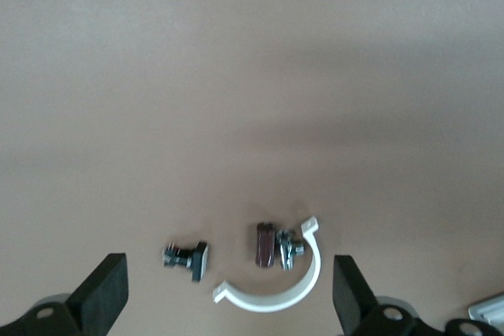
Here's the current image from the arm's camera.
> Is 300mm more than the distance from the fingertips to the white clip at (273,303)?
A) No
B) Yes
A
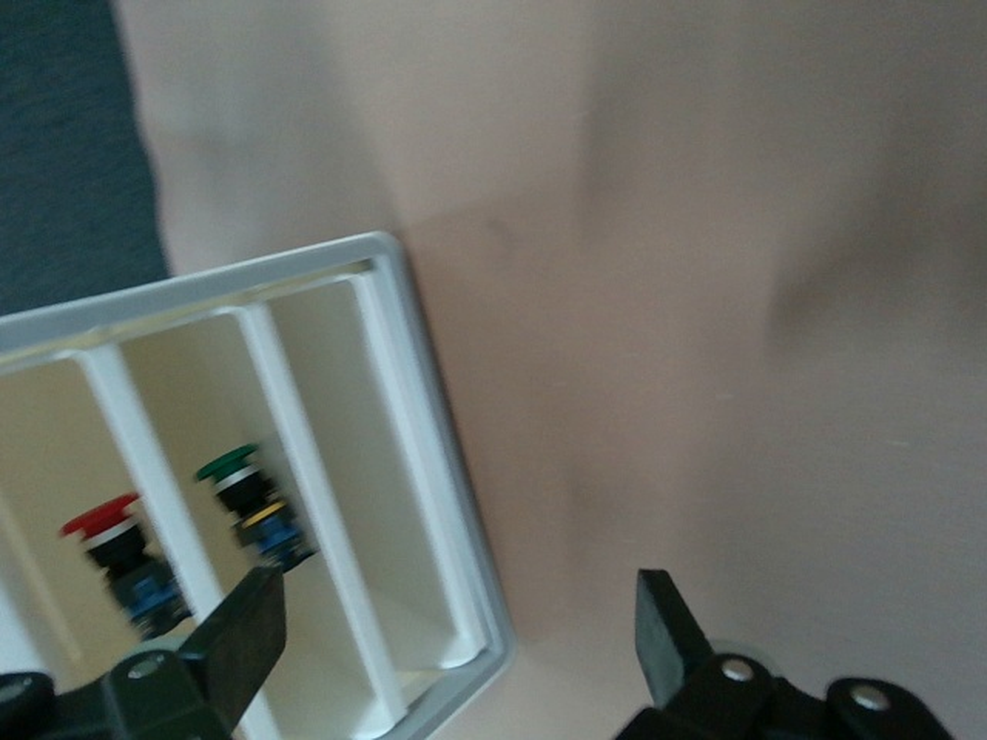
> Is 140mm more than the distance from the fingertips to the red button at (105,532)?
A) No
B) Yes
A
